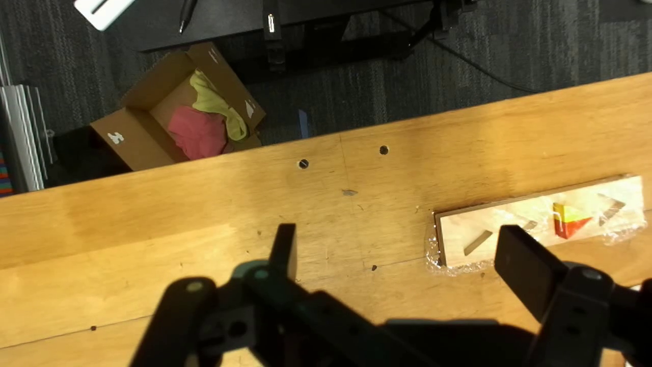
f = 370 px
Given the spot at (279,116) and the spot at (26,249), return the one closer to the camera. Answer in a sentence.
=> Looking at the spot at (279,116) and the spot at (26,249), what sits nearer the lens is the spot at (26,249).
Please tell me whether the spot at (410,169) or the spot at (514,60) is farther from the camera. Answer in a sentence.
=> In terms of distance to the camera, between the spot at (410,169) and the spot at (514,60) the larger belongs to the spot at (514,60).
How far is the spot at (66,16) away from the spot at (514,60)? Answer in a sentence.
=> Between the spot at (66,16) and the spot at (514,60), the distance is 1433 mm.
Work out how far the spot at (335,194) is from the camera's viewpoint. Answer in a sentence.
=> The spot at (335,194) sits 372 mm from the camera.
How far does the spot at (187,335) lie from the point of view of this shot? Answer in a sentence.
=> The depth of the spot at (187,335) is 86 mm.
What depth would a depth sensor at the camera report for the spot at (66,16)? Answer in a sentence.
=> The spot at (66,16) sits 1138 mm from the camera.
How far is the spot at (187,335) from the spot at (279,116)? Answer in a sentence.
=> The distance from the spot at (187,335) to the spot at (279,116) is 1186 mm.
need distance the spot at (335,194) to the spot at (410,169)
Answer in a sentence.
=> Going straight from the spot at (335,194) to the spot at (410,169) covers 79 mm.
